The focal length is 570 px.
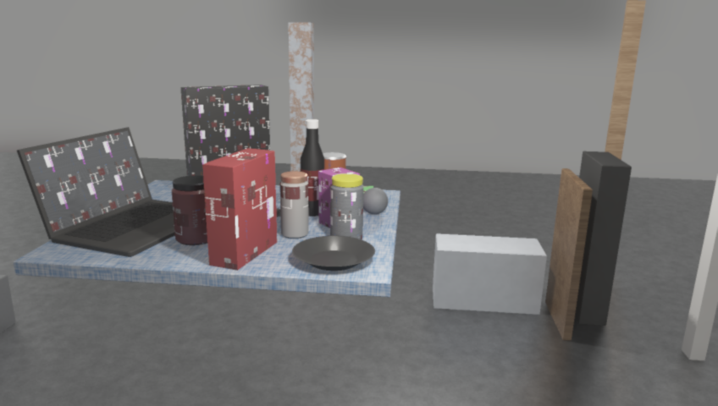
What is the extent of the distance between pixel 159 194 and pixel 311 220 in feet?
1.56

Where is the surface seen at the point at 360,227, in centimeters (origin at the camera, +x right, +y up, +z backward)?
(0.3, -5.3, -121.9)

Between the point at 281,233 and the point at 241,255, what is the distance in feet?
0.59

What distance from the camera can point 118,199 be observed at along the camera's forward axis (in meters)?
1.38

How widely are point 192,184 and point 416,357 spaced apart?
164.4 centimetres

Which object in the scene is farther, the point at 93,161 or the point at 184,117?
the point at 184,117

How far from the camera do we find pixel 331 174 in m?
1.28

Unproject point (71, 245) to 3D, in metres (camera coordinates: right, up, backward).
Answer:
(-0.594, -0.088, -1.181)

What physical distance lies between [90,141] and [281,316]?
1699mm

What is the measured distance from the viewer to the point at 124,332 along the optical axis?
8.773ft

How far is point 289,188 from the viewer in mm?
1209

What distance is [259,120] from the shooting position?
150.4cm

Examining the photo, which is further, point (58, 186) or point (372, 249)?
point (58, 186)

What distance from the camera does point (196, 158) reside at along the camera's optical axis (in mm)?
1447

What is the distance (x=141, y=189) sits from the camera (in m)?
1.45

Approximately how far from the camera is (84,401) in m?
2.18

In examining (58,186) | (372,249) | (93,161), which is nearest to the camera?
(372,249)

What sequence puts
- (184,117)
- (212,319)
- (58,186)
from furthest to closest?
(212,319), (184,117), (58,186)

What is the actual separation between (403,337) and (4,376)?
1.69 meters

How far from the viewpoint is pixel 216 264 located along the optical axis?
1094 millimetres

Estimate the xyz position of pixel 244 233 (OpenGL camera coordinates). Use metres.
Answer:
(-0.218, -0.057, -1.087)

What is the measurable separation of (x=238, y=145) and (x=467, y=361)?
1528 millimetres

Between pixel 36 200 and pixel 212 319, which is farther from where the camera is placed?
pixel 212 319
